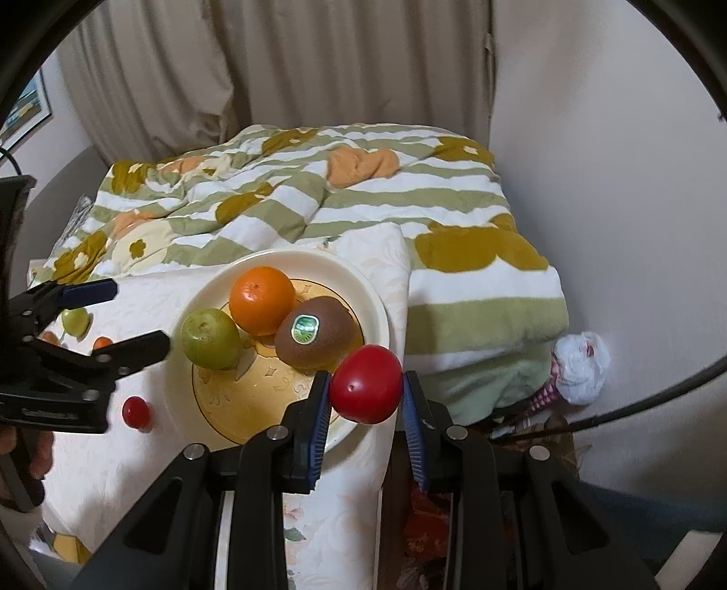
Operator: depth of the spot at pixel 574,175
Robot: 47.6 cm
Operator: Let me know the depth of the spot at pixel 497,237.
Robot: 40.5 cm
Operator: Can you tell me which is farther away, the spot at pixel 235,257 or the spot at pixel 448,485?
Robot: the spot at pixel 235,257
